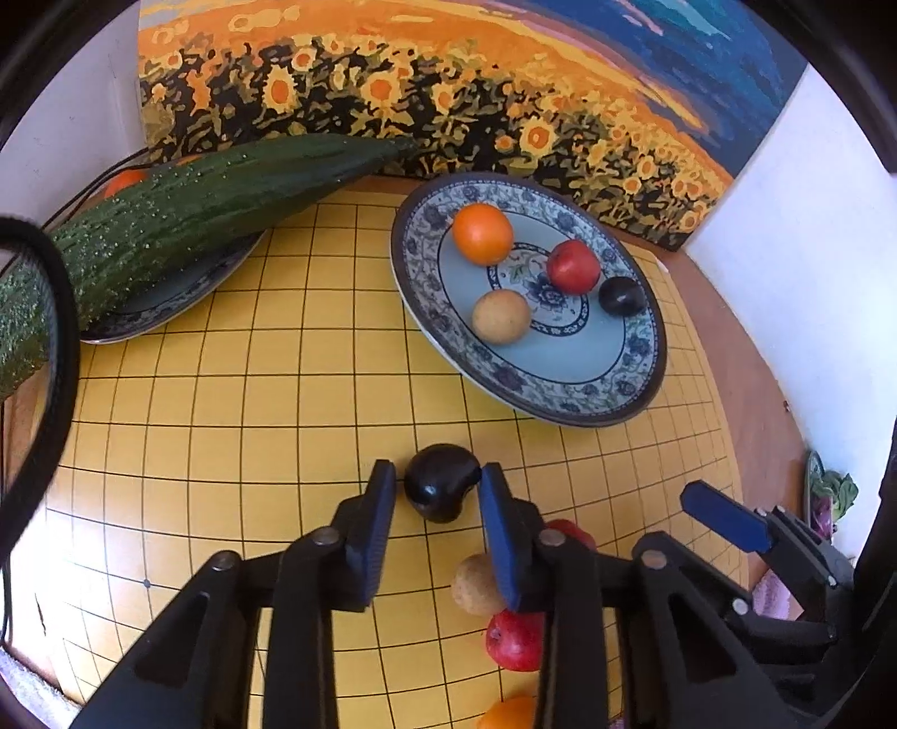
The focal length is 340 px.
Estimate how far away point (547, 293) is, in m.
0.185
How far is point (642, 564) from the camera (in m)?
0.062
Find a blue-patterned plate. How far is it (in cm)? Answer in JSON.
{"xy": [634, 359], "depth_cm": 17.8}
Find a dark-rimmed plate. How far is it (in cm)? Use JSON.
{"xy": [169, 303], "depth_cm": 12.2}
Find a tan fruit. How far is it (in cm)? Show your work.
Pixel: (500, 315)
Opposite edges: (471, 317), (531, 317)
Apparent span = 531 - 471 = 60 px
True span: about 2.7 cm
Depth = focal length * true span / apparent span = 340 * 2.7 / 60 = 15.3 cm
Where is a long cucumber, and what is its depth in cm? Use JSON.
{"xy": [185, 208], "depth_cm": 9.7}
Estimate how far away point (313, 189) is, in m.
0.132
